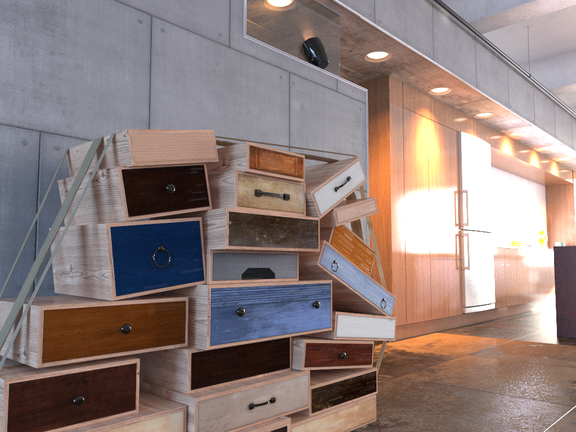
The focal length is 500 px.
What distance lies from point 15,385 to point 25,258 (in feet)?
2.63

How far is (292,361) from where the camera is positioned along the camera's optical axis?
215cm

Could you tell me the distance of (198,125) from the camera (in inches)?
106

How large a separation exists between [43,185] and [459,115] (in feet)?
17.6

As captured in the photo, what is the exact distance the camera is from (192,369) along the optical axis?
1764 millimetres

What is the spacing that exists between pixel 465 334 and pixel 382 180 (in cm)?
195

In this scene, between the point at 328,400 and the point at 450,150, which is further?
the point at 450,150

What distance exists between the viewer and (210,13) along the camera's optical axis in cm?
279

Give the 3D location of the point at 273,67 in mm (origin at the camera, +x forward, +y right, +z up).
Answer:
(3145, -225, 1005)

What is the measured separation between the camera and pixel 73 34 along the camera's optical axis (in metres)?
2.21

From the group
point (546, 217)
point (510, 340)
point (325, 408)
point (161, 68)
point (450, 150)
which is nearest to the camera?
point (325, 408)

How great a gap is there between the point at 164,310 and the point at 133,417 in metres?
0.35

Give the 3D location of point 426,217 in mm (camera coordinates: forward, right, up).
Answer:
(5537, 1299, 105)

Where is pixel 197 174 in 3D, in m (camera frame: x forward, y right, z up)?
(1.84, -0.41, 0.19)

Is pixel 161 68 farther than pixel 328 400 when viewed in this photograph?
Yes

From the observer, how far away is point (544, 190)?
419 inches

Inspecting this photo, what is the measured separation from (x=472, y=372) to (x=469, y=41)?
12.0 feet

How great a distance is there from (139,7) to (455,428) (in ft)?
8.35

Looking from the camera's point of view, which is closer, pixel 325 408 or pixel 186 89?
pixel 325 408

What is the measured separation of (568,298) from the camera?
526cm

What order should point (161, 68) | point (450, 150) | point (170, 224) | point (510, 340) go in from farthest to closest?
point (450, 150) > point (510, 340) > point (161, 68) > point (170, 224)

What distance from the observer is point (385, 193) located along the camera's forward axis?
506cm

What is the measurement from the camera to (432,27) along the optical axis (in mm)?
4817
